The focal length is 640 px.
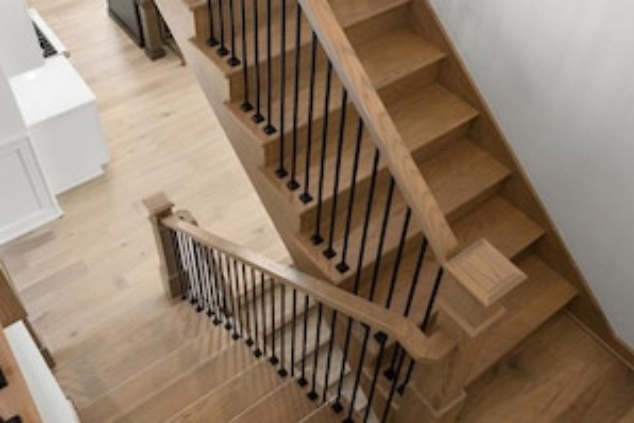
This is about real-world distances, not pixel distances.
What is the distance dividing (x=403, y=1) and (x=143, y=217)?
10.5 ft

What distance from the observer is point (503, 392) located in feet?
9.11

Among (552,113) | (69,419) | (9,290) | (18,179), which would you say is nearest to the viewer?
(9,290)

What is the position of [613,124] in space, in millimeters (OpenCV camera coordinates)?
(1116, -341, 2471)

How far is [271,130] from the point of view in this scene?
2.53 metres

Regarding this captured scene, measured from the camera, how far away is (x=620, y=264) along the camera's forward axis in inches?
108

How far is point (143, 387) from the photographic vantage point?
348cm

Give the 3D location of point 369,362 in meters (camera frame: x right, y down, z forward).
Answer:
(0.22, 0.66, 3.00)

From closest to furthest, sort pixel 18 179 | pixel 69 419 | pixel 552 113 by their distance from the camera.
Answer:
pixel 69 419, pixel 552 113, pixel 18 179

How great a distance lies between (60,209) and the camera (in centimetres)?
529

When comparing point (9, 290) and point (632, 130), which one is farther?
point (632, 130)

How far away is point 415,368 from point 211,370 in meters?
1.51

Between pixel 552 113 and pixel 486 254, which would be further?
pixel 552 113

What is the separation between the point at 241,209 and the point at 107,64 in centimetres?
271

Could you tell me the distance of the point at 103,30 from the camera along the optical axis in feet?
24.0

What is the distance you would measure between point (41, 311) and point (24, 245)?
75 centimetres

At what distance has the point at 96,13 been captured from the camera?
7549 mm

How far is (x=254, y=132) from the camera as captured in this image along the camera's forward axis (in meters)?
2.53

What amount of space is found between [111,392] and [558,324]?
227 centimetres

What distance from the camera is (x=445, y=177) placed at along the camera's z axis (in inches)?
119

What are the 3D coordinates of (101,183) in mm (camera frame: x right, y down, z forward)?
(-1930, -261, 5639)

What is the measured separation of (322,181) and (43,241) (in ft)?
11.5
